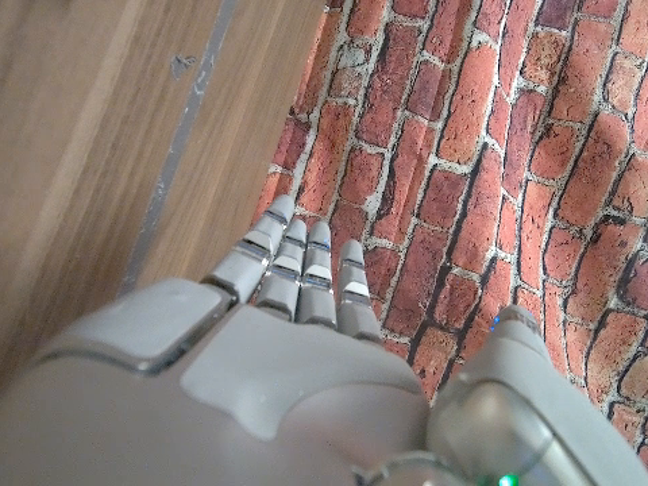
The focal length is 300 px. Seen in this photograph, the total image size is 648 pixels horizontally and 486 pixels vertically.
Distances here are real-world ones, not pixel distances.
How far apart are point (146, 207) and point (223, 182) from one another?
0.128 m

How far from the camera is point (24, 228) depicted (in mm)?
150

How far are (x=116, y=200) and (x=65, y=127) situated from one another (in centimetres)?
5.3

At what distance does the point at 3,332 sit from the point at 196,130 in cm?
17.3

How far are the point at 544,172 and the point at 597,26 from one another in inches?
9.86

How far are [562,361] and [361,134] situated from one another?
51.0 centimetres

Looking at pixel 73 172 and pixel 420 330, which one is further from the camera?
pixel 420 330

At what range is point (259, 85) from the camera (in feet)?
1.202

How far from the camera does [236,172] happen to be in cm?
37.7

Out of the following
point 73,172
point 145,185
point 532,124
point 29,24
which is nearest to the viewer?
point 29,24

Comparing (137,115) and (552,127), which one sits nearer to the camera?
(137,115)

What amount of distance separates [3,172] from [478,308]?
533mm

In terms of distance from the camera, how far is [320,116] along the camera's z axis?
528mm

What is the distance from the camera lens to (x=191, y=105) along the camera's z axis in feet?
0.804

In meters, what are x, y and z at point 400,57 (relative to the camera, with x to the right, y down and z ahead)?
(0.130, -0.287, 0.504)

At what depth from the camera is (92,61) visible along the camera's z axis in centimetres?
15.7

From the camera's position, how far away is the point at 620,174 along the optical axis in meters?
0.476

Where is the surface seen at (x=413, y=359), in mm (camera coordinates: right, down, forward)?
(168, 200, 537)

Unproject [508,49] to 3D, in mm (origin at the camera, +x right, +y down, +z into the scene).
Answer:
(327, -316, 515)

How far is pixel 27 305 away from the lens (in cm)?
16.3

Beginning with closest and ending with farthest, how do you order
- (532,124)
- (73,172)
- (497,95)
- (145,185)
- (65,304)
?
(73,172) → (65,304) → (145,185) → (497,95) → (532,124)

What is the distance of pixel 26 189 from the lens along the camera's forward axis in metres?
0.145

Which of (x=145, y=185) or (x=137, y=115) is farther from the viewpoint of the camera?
(x=145, y=185)
